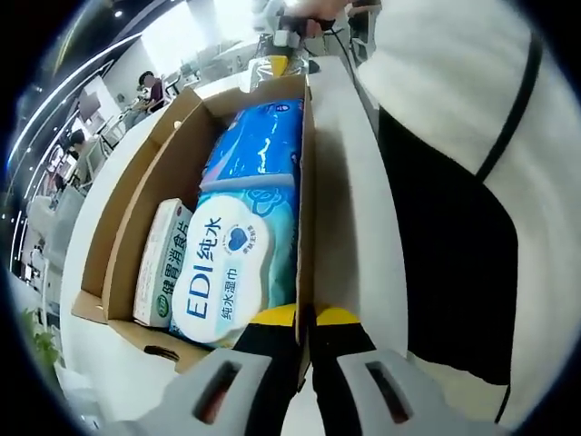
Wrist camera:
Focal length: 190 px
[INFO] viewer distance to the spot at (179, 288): 115mm
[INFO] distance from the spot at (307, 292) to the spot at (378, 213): 117mm
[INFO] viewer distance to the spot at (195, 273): 119mm
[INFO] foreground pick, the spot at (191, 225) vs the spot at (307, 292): The spot at (307, 292)
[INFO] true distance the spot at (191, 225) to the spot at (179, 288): 52mm
